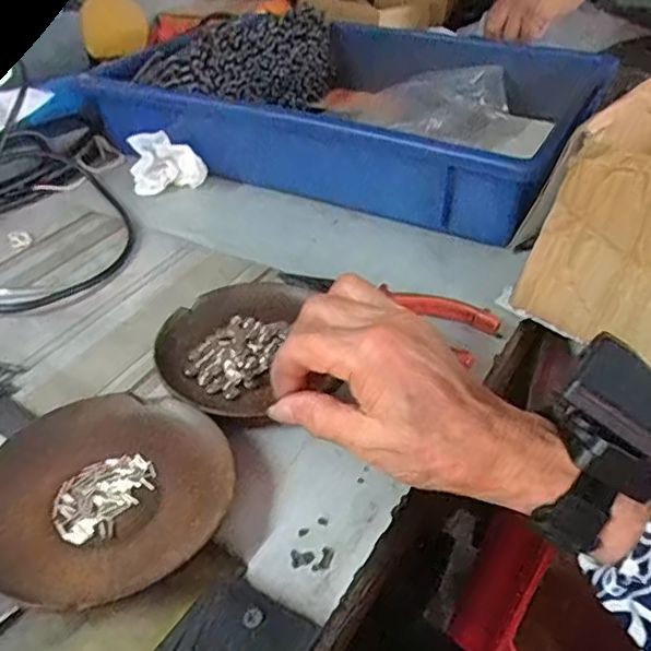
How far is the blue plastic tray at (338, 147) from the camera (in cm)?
60.3
